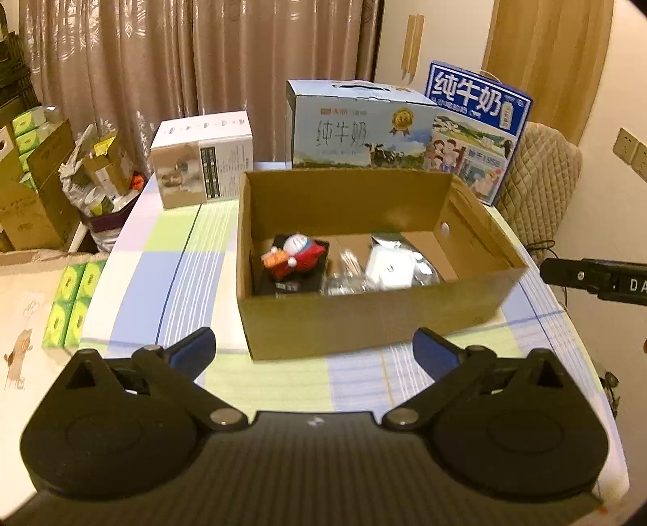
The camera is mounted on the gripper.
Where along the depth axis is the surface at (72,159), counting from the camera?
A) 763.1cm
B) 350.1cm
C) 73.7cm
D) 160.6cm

C) 73.7cm

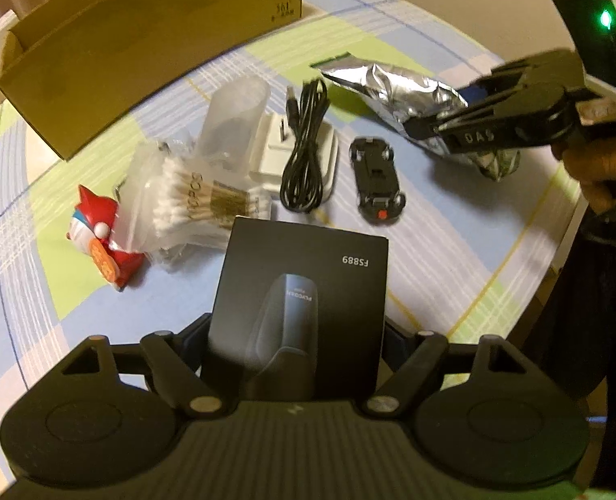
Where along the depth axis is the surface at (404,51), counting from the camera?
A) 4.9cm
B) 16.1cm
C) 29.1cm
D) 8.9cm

C) 29.1cm

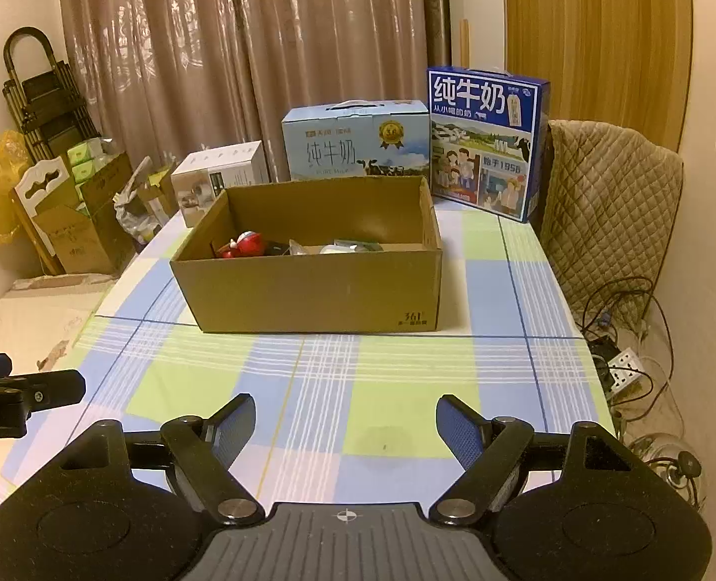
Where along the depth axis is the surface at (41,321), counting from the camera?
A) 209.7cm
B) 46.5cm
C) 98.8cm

C) 98.8cm

